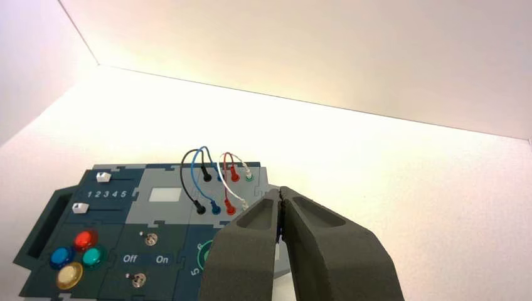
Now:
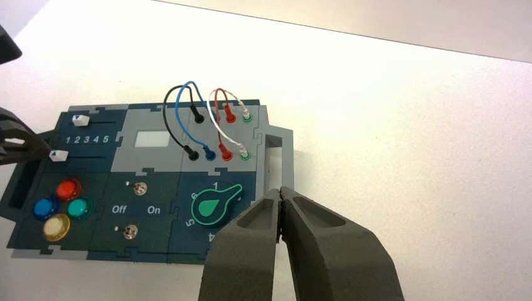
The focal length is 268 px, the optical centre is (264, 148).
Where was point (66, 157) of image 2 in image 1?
[86, 209]
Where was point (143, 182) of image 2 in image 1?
[154, 233]
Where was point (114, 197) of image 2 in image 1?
[126, 247]
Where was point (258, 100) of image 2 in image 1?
[259, 163]
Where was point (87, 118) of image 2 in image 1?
[109, 175]
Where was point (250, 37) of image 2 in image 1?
[253, 109]
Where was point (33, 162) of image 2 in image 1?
[55, 214]
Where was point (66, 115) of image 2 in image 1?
[90, 172]
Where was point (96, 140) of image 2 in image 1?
[114, 194]
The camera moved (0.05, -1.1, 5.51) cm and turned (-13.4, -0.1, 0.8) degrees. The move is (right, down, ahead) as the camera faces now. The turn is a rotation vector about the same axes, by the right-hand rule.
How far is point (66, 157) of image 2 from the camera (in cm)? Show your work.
In image 1: (86, 209)
Lens distortion: small
Without the rotation = (86, 209) rotated by (13.4, 0.1, -0.8) degrees = (92, 148)
Disparity in x = 92 - 66 = 26 px
Pixels from centre = 92 - 264 = -172 px
Depth = (focal length * move right - pixels from centre * move ahead) / disparity = (268 * 0.05 - (-172) * 5.51) / 26 = (13.4 - (-947.72)) / 26 = 961.12 / 26 = 37.0 cm
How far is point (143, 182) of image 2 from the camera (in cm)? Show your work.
In image 1: (154, 233)
Lens distortion: small
Without the rotation = (154, 233) rotated by (13.4, 0.1, -0.8) degrees = (160, 169)
Disparity in x = 160 - 143 = 17 px
Pixels from centre = 160 - 264 = -104 px
Depth = (focal length * move right - pixels from centre * move ahead) / disparity = (268 * 0.05 - (-104) * 5.51) / 17 = (13.4 - (-573.04)) / 17 = 586.44 / 17 = 34.5 cm
